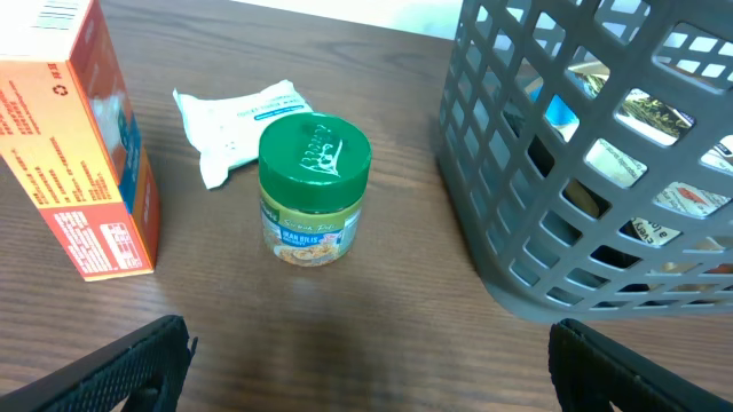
Find the distance between the spot at (460,363) and the spot at (310,110). [meters]
Close to 0.233 m.
How far does the camera sit from the spot at (460,363)? [meters]
0.228 m.
From the camera, how far is the spot at (310,110)? [meters]
Its depth is about 0.327 m.
